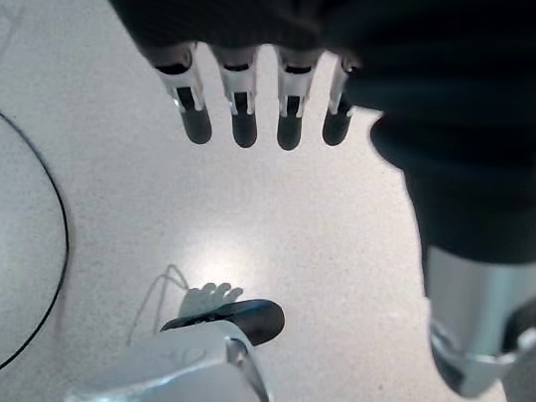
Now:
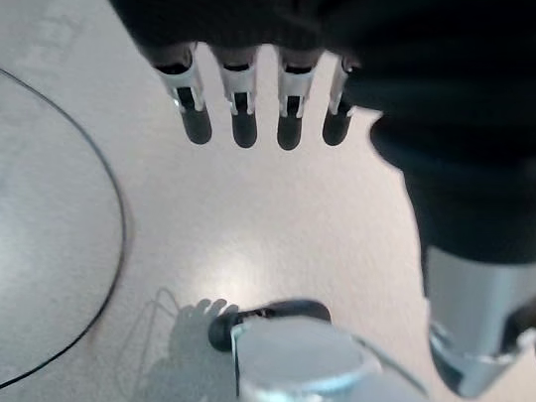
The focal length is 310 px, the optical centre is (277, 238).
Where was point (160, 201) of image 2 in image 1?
[107, 206]
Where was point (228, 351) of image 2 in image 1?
hidden
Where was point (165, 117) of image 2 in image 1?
[116, 116]
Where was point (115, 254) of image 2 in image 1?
[59, 265]
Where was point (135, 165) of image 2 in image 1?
[79, 168]
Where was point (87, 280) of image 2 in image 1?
[29, 293]
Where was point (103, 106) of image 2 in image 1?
[44, 105]
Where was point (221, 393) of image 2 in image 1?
hidden
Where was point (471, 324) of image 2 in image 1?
on the gripper
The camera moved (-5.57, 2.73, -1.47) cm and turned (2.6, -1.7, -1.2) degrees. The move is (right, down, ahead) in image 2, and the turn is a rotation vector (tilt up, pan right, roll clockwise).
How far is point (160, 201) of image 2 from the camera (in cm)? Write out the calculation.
Match in image 1: (107, 206)
Lens distortion: small
Without the rotation = (107, 206) rotated by (-2.6, 1.7, 1.2) degrees = (120, 217)
Disparity in x = 120 - 160 = -40 px
Pixels from centre = 120 - 277 = -157 px
Depth = (focal length * move right - pixels from centre * move ahead) / disparity = (310 * (-5.57) - (-157) * (-1.47)) / (-40) = (-1726.7 - 230.79) / (-40) = -1957.49 / (-40) = 48.9 cm
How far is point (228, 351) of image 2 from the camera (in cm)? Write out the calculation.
Match in image 1: hidden, so can't triangulate
Estimated depth ≈ 45.3 cm
